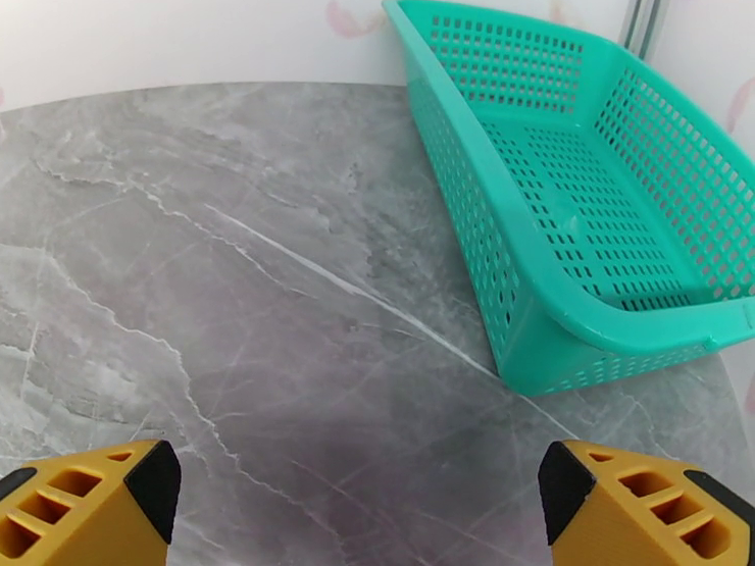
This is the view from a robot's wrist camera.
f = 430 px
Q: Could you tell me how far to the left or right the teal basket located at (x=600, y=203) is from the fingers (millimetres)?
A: Right 195 mm.
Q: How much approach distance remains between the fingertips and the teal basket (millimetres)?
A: ~236 mm.
